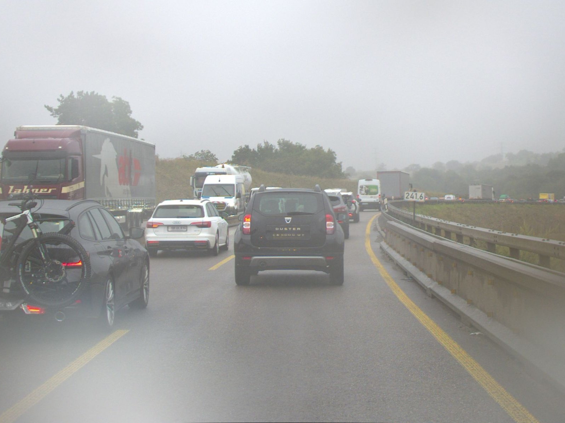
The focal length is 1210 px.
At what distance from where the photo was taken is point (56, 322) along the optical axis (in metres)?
11.2

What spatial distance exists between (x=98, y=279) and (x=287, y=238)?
309 inches

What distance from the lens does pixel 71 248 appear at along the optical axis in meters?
11.1

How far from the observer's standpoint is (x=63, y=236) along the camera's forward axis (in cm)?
1112

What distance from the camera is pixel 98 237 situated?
1132 cm

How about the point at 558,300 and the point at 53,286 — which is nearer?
the point at 558,300

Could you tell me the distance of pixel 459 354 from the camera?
37.5 feet

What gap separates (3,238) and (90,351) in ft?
4.31

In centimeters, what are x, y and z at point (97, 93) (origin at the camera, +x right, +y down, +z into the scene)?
(-171, -109, 1119)

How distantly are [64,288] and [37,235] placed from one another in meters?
0.58

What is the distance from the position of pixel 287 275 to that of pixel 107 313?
8.00 meters

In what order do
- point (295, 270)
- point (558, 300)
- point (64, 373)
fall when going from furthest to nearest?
point (295, 270)
point (64, 373)
point (558, 300)

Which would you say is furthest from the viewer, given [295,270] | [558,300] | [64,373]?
[295,270]

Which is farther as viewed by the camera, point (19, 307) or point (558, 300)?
point (19, 307)

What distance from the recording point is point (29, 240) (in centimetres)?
1108

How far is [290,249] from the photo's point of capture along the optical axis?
19.0 metres

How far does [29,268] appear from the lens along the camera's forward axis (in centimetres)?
1138

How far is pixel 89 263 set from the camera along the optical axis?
1125cm

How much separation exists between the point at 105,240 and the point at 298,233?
8007 mm

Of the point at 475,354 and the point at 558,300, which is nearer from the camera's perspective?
the point at 558,300

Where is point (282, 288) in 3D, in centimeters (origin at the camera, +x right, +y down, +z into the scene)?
(1, 122, 1907)

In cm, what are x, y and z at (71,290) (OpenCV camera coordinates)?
(-193, 72, 1109)

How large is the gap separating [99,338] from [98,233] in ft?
3.18
